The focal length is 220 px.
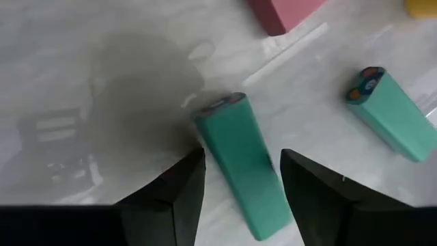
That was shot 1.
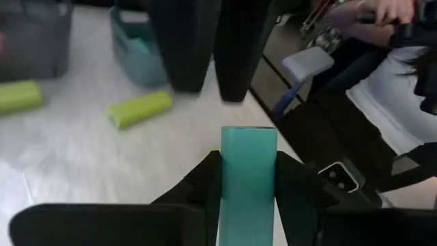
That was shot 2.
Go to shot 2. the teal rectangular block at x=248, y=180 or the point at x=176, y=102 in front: the teal rectangular block at x=248, y=180
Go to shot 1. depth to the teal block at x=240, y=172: 0.100 metres
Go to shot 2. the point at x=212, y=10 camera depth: 0.079 metres
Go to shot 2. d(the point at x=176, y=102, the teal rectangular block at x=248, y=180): 0.238 metres
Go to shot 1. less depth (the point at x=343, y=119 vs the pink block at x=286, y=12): the pink block at x=286, y=12
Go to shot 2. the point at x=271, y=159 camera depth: 0.098 metres
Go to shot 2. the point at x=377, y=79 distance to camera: 0.668 metres
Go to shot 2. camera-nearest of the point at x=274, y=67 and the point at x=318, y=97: the point at x=318, y=97
